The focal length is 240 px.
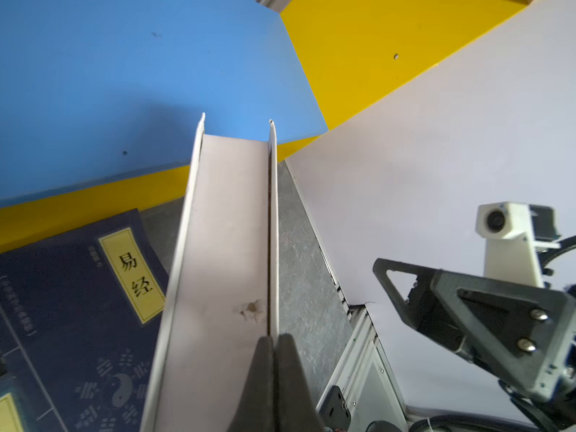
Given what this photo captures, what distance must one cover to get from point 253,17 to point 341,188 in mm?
363

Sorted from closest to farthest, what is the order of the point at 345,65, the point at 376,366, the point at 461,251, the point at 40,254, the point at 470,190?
the point at 40,254 < the point at 345,65 < the point at 470,190 < the point at 461,251 < the point at 376,366

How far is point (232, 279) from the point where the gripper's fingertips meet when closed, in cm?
3.1

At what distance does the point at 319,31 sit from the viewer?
382mm

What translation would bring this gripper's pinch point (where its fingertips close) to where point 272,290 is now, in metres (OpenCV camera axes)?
(0.001, -0.021, 0.007)

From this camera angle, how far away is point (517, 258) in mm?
229

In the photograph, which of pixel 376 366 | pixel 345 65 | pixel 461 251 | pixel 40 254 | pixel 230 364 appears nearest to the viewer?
pixel 230 364

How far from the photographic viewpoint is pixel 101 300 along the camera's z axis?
0.215m

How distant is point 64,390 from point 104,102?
20.5cm

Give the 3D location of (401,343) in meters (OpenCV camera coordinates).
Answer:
(0.281, 0.298, 0.634)

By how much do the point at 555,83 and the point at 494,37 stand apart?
108 mm

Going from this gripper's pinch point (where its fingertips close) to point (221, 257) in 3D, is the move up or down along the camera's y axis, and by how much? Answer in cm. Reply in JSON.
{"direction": "up", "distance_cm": 3.2}

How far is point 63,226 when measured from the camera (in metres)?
0.197

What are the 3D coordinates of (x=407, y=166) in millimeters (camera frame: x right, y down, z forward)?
(240, -95, 512)

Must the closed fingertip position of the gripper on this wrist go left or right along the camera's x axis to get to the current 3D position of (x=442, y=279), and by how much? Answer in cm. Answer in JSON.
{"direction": "right", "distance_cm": 11.7}

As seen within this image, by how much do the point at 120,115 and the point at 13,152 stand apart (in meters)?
0.063

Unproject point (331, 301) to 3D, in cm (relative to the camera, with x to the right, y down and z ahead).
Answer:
(9.3, 17.4, 53.9)

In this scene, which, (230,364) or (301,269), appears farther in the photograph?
(301,269)

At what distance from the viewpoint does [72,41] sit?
0.148 meters

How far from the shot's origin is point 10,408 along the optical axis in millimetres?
160

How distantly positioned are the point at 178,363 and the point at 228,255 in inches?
1.66

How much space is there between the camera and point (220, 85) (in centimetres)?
24.4

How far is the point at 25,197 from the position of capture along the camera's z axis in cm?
11.5

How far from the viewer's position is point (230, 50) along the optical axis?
274 mm

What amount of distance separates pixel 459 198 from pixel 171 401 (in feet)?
1.819

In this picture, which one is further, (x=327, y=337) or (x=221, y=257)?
(x=327, y=337)

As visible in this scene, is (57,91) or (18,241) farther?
(18,241)
